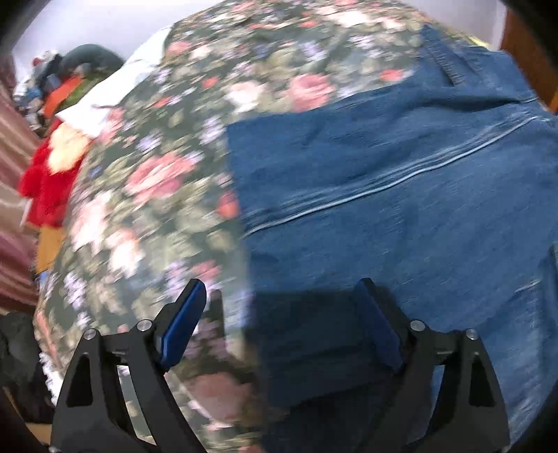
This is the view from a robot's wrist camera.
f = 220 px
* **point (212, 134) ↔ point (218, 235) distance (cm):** 10.1
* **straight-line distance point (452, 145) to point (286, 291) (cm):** 15.1
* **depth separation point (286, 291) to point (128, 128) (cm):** 8.3
